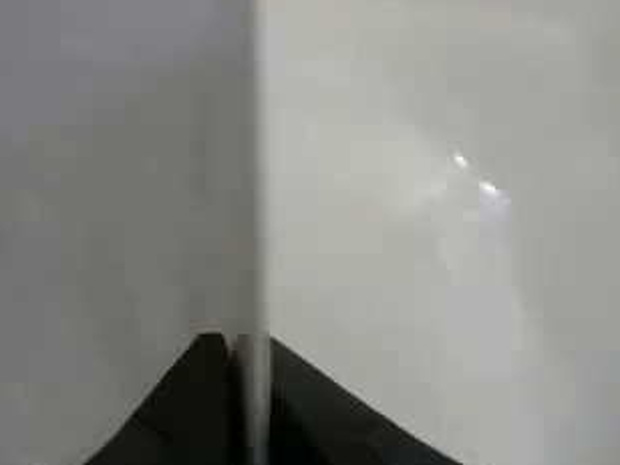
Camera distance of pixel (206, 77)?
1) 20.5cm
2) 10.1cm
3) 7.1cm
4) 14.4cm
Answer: 1) 20.5cm
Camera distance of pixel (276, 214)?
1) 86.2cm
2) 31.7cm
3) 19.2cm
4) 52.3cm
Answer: 3) 19.2cm
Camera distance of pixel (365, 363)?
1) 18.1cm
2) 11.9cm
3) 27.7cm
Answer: 1) 18.1cm
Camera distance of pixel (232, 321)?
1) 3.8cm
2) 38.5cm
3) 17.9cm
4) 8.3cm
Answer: 3) 17.9cm
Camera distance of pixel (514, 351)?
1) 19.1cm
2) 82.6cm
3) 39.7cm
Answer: 1) 19.1cm
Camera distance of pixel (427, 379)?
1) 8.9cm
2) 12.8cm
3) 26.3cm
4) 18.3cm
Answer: 4) 18.3cm
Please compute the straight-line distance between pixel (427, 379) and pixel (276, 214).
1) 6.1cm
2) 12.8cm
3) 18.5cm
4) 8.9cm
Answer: 1) 6.1cm
